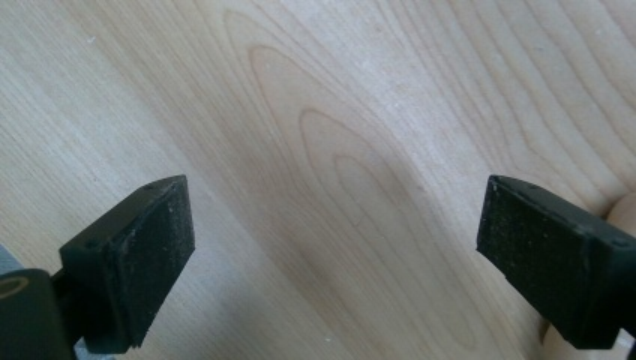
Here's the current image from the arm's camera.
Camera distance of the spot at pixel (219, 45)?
About 11.9 cm from the camera.
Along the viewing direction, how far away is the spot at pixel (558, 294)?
Close to 6.9 cm.
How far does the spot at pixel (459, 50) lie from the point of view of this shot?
About 12.2 cm.
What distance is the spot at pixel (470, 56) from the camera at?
The spot at pixel (470, 56) sits about 12.2 cm away.
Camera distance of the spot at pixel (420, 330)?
14.2 cm, roughly.
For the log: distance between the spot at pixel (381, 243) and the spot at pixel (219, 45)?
approx 9.9 cm
